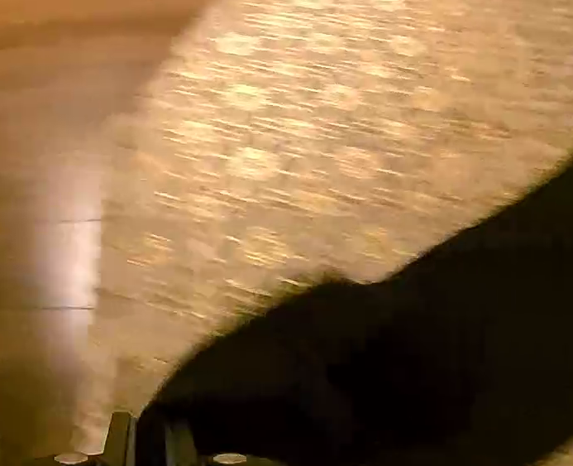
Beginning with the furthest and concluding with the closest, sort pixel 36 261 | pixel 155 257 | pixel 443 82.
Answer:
pixel 36 261 > pixel 443 82 > pixel 155 257

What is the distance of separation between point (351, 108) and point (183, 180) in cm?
9.1

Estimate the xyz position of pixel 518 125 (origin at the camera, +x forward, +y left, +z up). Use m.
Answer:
(0.299, -0.121, 0.055)

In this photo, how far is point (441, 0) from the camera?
0.363 m

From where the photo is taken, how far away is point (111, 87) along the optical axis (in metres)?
0.995

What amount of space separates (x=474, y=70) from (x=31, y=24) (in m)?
1.022

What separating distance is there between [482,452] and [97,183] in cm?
78.8

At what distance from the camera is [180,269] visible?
0.232m

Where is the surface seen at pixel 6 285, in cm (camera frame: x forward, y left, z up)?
(77.0, 37.8, -6.9)

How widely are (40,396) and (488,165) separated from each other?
608mm

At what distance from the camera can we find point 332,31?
33.1 centimetres

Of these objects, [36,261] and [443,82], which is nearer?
[443,82]

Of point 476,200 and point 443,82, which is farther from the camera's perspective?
point 443,82

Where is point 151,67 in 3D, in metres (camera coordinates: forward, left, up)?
(1.028, 0.226, 0.291)

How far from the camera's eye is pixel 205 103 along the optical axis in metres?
0.288

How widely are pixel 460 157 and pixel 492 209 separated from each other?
3.1cm

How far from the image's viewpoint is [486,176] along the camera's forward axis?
27.4 centimetres

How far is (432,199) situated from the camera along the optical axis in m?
0.263

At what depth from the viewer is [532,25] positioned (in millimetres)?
361

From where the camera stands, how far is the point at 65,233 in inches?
32.62

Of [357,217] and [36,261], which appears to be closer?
[357,217]

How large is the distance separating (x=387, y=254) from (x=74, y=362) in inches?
22.98

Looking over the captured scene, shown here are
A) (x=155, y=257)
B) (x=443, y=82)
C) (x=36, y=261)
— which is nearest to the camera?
(x=155, y=257)
